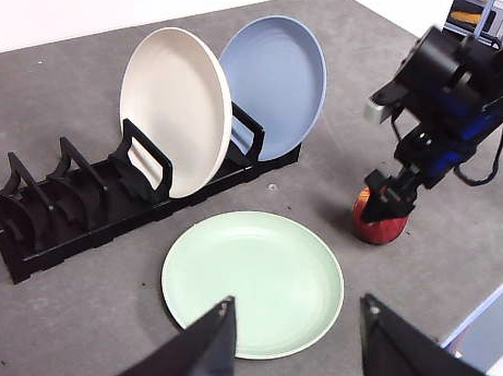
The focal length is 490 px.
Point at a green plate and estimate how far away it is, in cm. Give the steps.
Position in the image: (259, 257)
Edges: (176, 241), (332, 323)
Apparent size = √((332 − 176)² + (323 − 241)²) = 176 px
Real size ≈ 19.9 cm
Distance = focal length × real size ÷ apparent size = 490 × 19.9 ÷ 176 = 55.4 cm
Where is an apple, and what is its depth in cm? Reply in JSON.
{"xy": [380, 232], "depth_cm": 62.0}
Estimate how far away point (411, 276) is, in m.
0.624
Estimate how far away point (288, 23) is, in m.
0.671
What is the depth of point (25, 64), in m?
0.787
